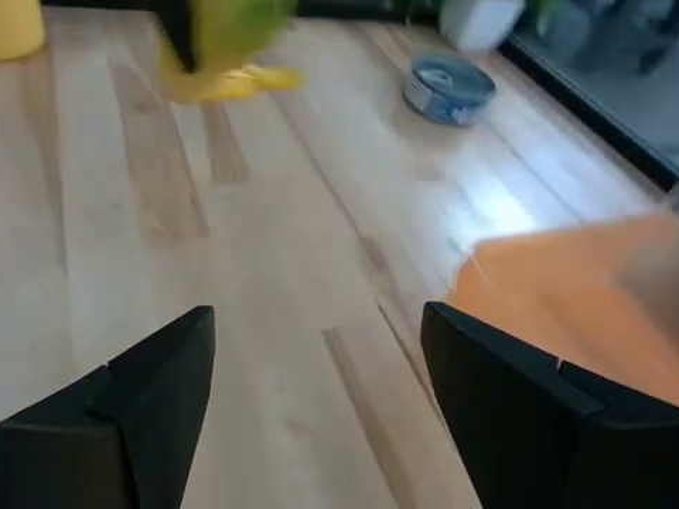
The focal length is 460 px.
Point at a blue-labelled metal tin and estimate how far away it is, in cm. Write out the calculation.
Location: (449, 91)
Opposite edges: (411, 77), (485, 104)
Apparent size = sqrt((485 - 411)^2 + (104 - 77)^2) = 79 px
Physical size: about 7.5 cm
Depth = focal length * physical size / apparent size = 460 * 7.5 / 79 = 43.7 cm
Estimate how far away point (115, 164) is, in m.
0.323
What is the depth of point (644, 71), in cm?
311.2
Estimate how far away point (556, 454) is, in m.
0.066
